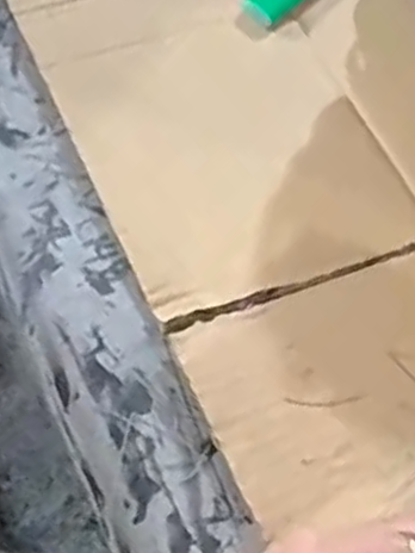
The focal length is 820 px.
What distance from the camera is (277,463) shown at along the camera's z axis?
1.096 feet

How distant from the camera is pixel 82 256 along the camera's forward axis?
406 millimetres

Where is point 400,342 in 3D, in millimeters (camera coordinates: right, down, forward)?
(89, 30, 370)

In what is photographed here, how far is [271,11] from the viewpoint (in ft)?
1.613

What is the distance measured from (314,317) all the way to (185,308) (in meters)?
0.060

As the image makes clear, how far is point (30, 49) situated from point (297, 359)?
0.821 feet

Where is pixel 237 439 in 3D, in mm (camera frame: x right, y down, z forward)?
(13, 68, 339)

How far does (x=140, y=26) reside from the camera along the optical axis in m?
0.487

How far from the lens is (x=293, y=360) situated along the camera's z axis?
14.27 inches

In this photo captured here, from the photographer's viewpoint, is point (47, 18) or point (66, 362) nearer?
point (66, 362)

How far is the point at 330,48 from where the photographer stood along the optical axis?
0.482m

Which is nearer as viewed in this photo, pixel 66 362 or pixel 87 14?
pixel 66 362

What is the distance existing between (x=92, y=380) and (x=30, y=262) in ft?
0.245

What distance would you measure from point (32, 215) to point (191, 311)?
10.0cm

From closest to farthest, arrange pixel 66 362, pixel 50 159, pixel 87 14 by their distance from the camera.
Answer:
pixel 66 362 < pixel 50 159 < pixel 87 14

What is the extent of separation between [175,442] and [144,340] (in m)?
0.053

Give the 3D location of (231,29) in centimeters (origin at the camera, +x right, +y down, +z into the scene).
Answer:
(1.5, -14.3, 49.1)

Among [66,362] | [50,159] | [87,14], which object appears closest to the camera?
[66,362]

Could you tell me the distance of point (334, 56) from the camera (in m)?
0.479

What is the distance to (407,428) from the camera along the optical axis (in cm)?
34.6

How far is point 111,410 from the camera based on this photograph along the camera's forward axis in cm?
36.0

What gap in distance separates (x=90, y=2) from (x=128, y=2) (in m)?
0.022
